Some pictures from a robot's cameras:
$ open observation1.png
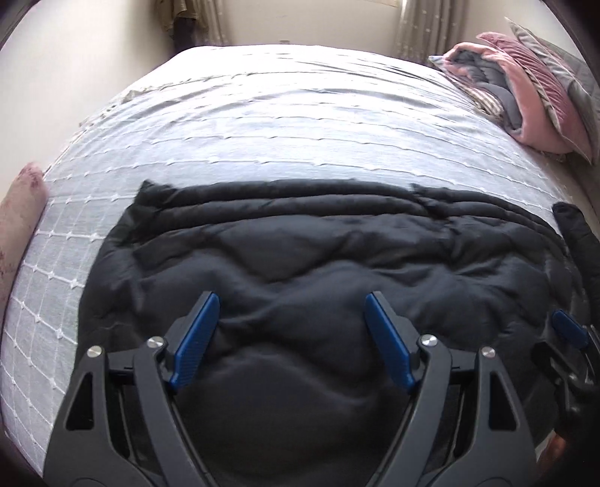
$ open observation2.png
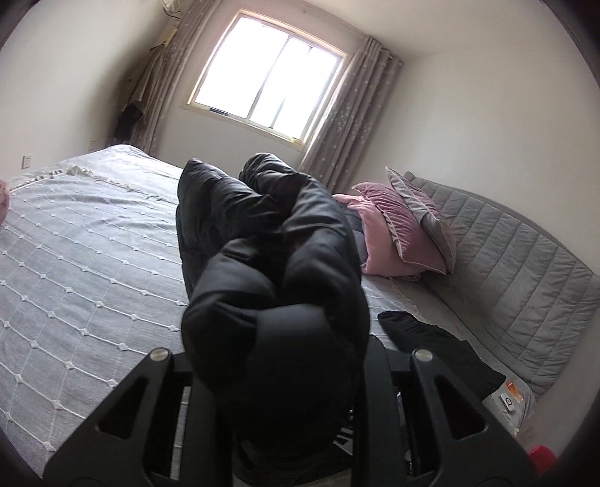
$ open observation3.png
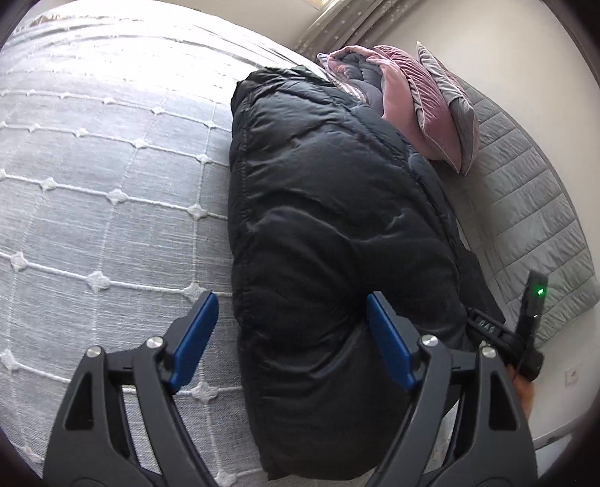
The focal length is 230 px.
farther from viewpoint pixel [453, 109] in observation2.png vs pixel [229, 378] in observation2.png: pixel [453, 109] in observation2.png
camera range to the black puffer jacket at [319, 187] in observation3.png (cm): 12.8
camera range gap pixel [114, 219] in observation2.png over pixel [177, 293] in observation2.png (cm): 9.1
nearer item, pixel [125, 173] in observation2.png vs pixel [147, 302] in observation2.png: pixel [147, 302] in observation2.png
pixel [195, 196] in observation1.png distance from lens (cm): 17.8
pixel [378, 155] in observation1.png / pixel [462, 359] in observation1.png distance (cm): 31.4
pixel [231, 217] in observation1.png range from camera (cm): 16.6
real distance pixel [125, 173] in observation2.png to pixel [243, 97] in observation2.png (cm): 210.6
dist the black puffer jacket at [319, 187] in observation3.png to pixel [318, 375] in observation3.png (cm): 10.2
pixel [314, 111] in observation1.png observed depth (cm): 38.9
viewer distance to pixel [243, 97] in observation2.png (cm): 239.4
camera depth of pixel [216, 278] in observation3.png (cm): 17.1
